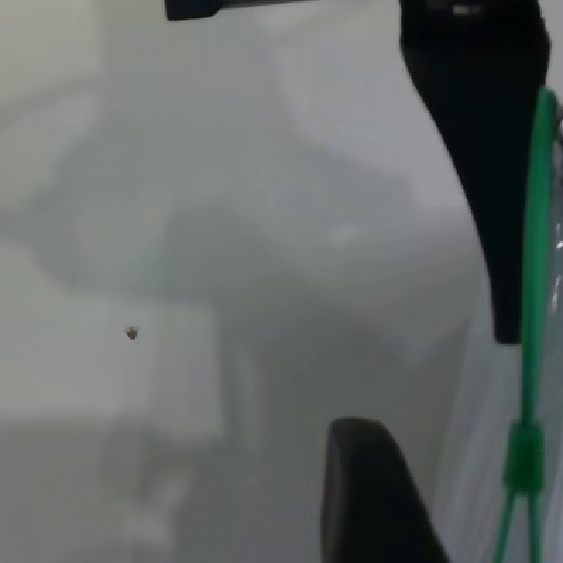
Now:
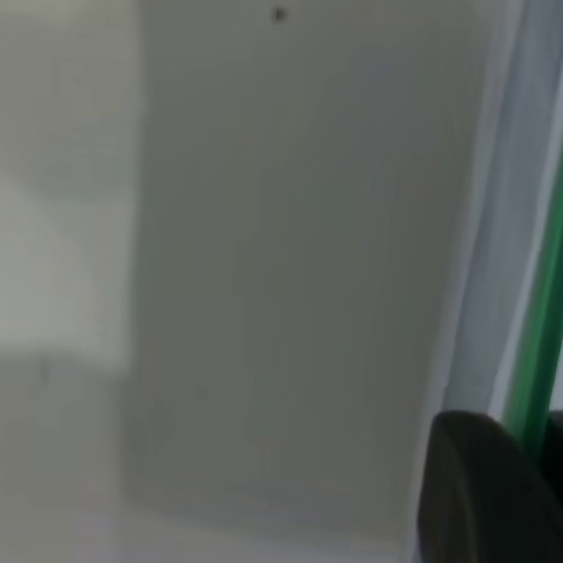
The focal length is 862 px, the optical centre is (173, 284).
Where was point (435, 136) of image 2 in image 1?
[305, 409]
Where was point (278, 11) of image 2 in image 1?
[133, 331]
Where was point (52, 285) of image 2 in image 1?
out of view
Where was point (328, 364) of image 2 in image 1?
out of view
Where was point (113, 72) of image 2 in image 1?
out of view
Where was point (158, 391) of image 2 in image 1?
out of view
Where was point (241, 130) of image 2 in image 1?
[121, 461]
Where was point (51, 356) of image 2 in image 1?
out of view
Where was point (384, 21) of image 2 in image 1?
[232, 314]
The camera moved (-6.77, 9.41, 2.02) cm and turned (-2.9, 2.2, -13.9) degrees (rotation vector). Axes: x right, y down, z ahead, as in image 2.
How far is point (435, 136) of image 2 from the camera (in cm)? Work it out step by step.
In image 1: (305, 409)
Lens distortion: small
Without the rotation = (305, 409) rotated by (2.9, -2.2, 13.9) degrees = (243, 388)
Parallax in y = 388 − 136 = 252 px
Pixels from centre = 388 − 284 = 104 px
Depth = (focal length × move down − pixels from centre × move ahead) ÷ parallax = (862 × 9.41 − 104 × 2.02) ÷ 252 = (8111.42 − 210.08) ÷ 252 = 7901.34 ÷ 252 = 31.4 cm
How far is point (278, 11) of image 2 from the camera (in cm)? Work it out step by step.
In image 1: (133, 331)
Lens distortion: small
Without the rotation = (133, 331) rotated by (2.9, -2.2, 13.9) degrees = (95, 273)
Parallax in y = 273 − 11 = 262 px
Pixels from centre = 273 − 284 = -11 px
Depth = (focal length × move down − pixels from centre × move ahead) ÷ parallax = (862 × 9.41 − (-11) × 2.02) ÷ 262 = (8111.42 − (-22.22)) ÷ 262 = 8133.64 ÷ 262 = 31.0 cm
